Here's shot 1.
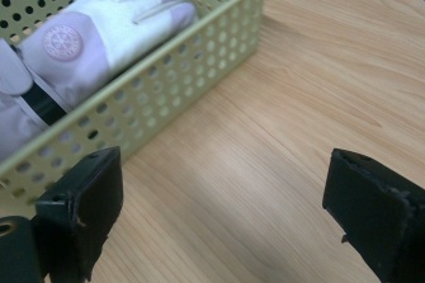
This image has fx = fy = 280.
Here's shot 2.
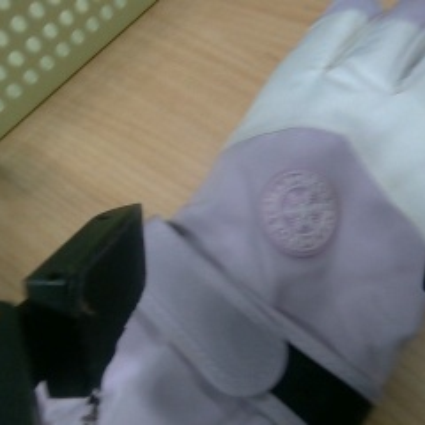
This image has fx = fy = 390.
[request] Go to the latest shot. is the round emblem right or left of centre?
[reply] Right.
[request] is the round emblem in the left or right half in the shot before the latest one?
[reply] Left.
